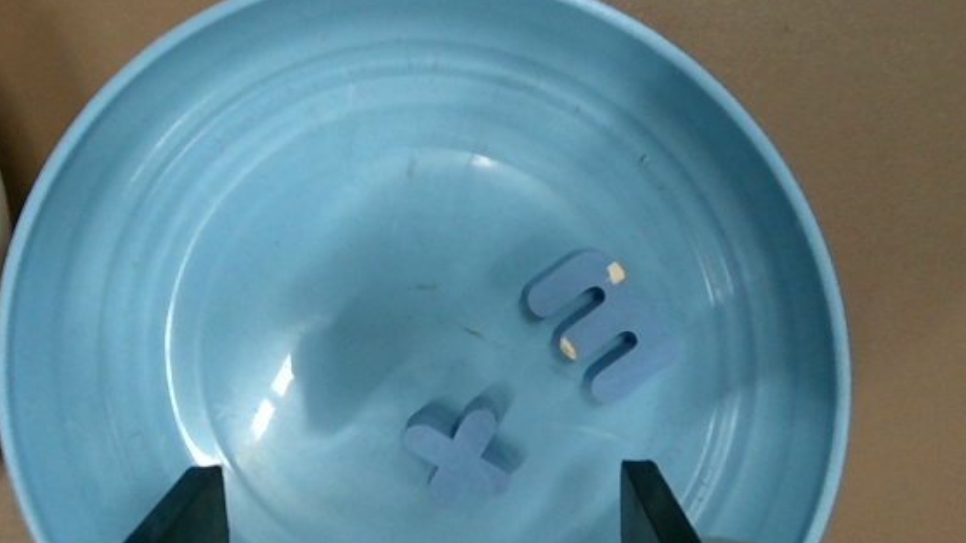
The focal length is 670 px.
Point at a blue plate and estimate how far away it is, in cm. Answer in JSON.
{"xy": [280, 243], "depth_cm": 17.4}
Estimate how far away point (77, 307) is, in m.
0.168
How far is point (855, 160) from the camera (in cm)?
16.8
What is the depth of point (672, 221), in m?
0.167
